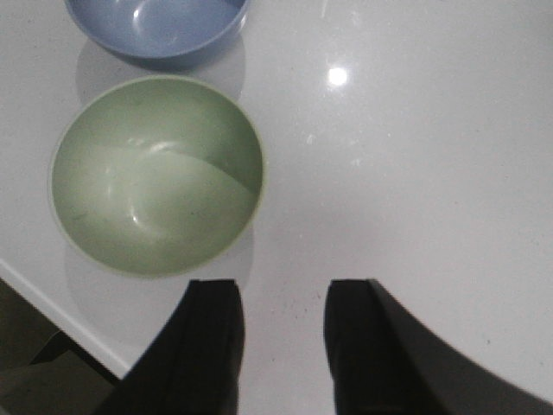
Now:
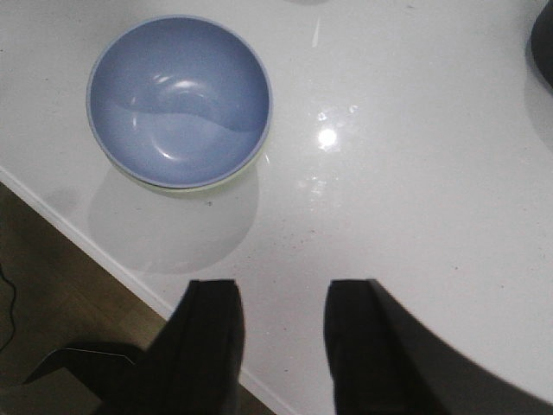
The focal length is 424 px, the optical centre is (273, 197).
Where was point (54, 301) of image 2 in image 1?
hidden
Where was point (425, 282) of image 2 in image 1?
hidden
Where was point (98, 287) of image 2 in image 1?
hidden
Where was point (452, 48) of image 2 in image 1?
[496, 47]
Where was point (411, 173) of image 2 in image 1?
[439, 221]
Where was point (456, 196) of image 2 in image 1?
[494, 251]
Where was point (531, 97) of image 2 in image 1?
out of view
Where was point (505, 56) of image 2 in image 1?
out of view
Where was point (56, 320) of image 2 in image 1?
hidden
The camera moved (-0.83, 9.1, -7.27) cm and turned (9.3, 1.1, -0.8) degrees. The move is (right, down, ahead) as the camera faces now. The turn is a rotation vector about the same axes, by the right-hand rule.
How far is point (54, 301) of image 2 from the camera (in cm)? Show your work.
Match in image 1: hidden, so can't triangulate
Depth ≈ 108.5 cm
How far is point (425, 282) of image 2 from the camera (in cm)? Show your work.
Match in image 1: hidden, so can't triangulate
Depth ≈ 34.1 cm
